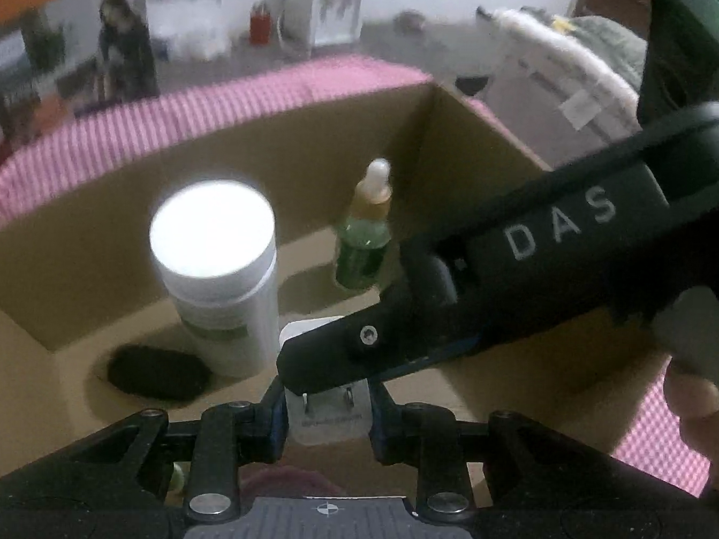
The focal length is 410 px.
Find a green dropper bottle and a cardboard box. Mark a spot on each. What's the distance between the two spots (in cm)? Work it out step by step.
Green dropper bottle: pixel (365, 234), depth ~ 23.0 cm
Cardboard box: pixel (40, 299), depth ~ 19.0 cm
Difference in the image plane ~ 19.1 cm
Depth difference = 23.0 - 19.0 = 4.0 cm
Total distance = sqrt(difference in the image plane**2 + depth difference**2) = sqrt(19.1**2 + 4.0**2) = 19.5 cm
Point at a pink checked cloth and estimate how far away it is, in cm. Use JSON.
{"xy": [91, 146], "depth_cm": 29.5}
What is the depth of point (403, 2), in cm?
156.5
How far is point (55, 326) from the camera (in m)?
0.21
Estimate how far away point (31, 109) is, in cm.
68.9
